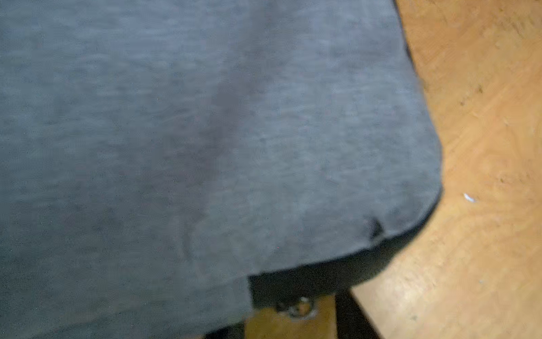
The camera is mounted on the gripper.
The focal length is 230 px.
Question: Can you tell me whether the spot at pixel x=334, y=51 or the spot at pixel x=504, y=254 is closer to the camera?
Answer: Looks like the spot at pixel x=334, y=51.

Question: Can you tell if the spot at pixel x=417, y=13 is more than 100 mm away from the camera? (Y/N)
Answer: Y.

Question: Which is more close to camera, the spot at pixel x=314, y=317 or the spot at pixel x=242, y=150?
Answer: Pretty sure it's the spot at pixel x=242, y=150.

